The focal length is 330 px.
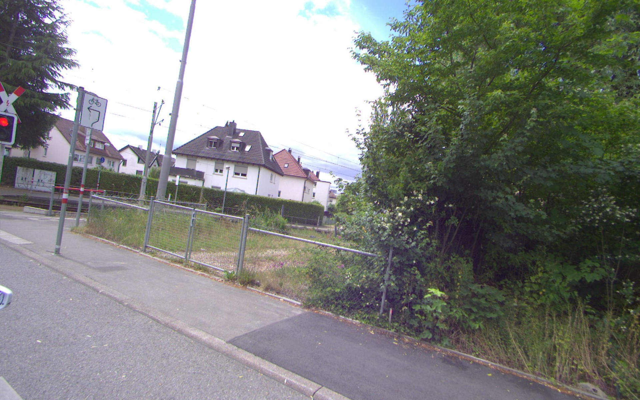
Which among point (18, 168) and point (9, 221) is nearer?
point (9, 221)

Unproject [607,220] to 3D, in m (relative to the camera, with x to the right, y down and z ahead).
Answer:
(3.63, 0.14, 4.18)

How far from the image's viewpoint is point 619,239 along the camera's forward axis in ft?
14.8

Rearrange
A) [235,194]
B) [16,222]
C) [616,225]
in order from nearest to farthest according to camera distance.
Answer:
[616,225] → [16,222] → [235,194]

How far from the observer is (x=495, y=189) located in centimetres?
433

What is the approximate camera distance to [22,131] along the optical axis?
21867mm

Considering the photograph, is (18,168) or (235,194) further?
(235,194)

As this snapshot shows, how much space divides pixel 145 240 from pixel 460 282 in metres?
7.44

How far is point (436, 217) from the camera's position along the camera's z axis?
15.1ft

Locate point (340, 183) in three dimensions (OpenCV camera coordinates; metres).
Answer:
(0.30, -0.38, 5.12)

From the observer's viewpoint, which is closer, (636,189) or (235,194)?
(636,189)

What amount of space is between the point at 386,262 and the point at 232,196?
27010mm

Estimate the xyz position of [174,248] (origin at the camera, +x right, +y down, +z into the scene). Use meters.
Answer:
(-3.48, 0.90, 7.82)

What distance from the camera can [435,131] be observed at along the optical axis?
3.84 metres

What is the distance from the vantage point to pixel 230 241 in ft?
33.7

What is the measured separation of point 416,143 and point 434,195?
3.38ft

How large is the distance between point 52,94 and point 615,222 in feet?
94.1

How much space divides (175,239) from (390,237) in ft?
22.4

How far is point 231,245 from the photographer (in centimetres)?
969

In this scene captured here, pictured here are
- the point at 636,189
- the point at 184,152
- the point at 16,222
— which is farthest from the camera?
the point at 184,152

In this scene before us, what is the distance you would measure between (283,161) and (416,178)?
53364 mm

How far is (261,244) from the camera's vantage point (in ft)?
34.5

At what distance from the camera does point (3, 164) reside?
2135 cm
